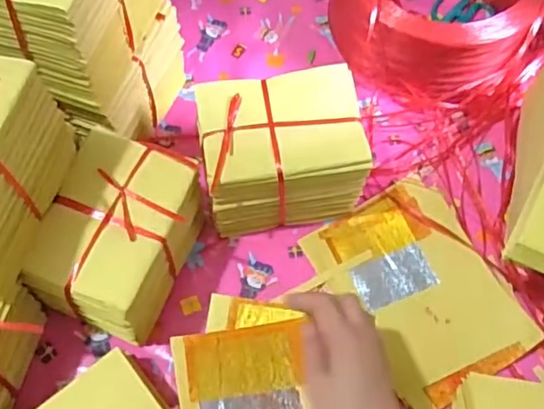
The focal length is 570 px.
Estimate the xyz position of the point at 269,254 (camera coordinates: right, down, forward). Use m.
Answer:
(-0.003, 0.058, 0.667)

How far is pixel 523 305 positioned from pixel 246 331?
32.3 cm

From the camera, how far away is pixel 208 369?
19.69 inches

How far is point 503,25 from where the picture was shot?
0.69m

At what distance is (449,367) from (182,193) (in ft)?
1.09

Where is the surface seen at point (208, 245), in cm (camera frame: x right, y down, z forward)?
(-7.3, 4.8, 66.5)

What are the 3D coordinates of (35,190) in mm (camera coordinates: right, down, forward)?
(-208, -12, 505)

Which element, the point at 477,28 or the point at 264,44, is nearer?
the point at 477,28

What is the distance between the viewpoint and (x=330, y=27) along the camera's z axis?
793 mm

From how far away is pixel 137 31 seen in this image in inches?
23.70

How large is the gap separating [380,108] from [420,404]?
0.37 metres

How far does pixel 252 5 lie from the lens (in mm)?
821

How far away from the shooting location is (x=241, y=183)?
559 mm

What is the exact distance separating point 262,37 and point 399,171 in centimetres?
27.5

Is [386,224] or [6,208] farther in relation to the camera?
[386,224]

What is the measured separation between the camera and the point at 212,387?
0.49 meters

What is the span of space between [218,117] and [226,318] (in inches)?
7.87

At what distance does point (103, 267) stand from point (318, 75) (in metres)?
0.29

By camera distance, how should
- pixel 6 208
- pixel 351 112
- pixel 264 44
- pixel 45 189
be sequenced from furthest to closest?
1. pixel 264 44
2. pixel 351 112
3. pixel 45 189
4. pixel 6 208

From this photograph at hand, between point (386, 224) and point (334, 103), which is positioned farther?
point (386, 224)

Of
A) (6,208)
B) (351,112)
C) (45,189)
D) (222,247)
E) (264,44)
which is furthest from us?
(264,44)

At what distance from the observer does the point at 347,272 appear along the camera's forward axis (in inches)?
25.62

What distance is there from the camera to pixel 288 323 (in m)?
0.54
